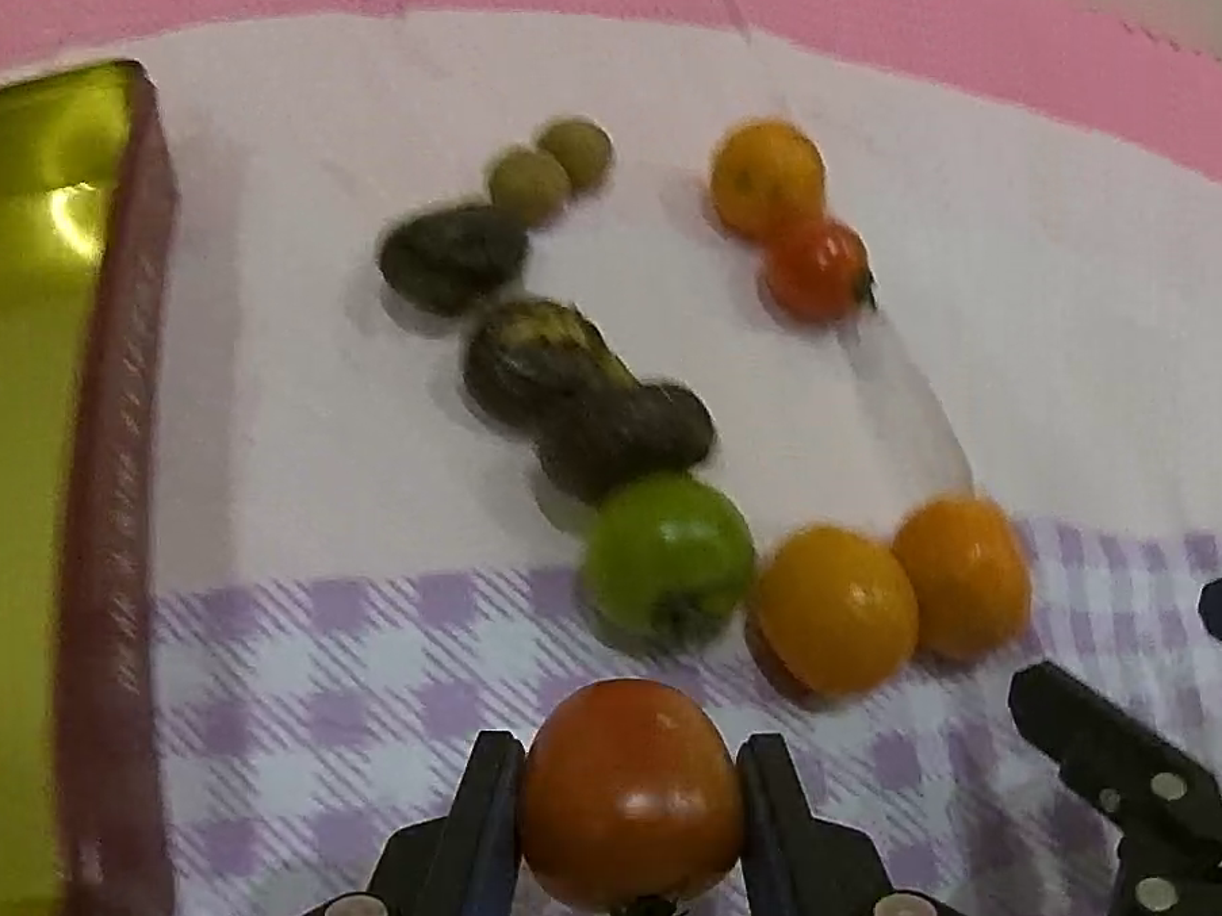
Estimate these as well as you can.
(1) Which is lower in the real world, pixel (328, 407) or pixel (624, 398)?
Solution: pixel (328, 407)
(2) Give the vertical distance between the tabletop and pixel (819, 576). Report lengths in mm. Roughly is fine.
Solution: 27
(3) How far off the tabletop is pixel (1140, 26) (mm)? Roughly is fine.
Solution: 17
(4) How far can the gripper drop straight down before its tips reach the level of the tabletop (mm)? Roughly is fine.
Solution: 49
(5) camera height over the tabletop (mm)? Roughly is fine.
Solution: 179
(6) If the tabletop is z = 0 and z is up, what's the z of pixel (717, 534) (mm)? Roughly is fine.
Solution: 30
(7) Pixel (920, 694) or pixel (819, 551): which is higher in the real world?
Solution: pixel (819, 551)
